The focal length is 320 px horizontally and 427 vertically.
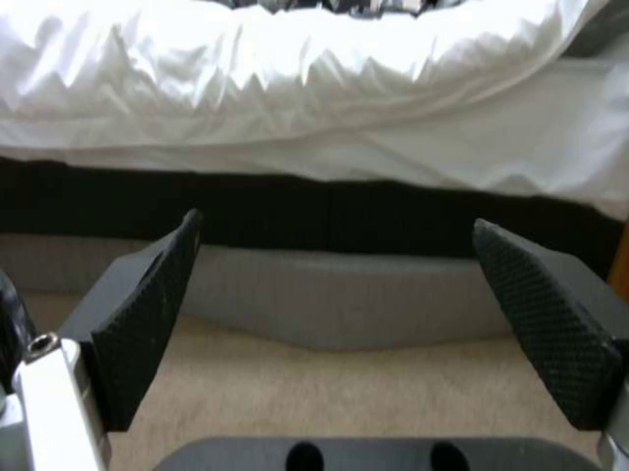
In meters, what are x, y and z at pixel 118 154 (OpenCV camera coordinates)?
(-0.336, -0.105, 0.531)

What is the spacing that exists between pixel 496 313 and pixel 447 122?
359 mm

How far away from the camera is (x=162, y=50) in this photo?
481mm

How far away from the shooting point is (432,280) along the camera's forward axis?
0.652 m

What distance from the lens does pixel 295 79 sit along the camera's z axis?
19.34 inches

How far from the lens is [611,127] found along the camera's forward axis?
594 millimetres

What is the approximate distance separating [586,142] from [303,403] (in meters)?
0.639

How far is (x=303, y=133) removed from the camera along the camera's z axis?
0.528m

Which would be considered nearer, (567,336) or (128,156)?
(567,336)

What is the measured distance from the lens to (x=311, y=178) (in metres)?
0.581

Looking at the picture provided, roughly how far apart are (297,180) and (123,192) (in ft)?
1.048

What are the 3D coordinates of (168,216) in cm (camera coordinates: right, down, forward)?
(-28.2, -2.9, 60.0)

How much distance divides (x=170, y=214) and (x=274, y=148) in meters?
0.230

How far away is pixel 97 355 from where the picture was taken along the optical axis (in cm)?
7.0

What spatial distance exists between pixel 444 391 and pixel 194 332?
49.4 cm

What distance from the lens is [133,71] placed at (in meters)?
0.474

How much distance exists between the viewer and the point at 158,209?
23.34 inches

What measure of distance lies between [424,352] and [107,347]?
0.654 meters

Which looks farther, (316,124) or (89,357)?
(316,124)

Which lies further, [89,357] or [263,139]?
[263,139]

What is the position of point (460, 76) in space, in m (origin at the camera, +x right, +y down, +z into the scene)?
(0.239, -0.200, 0.523)
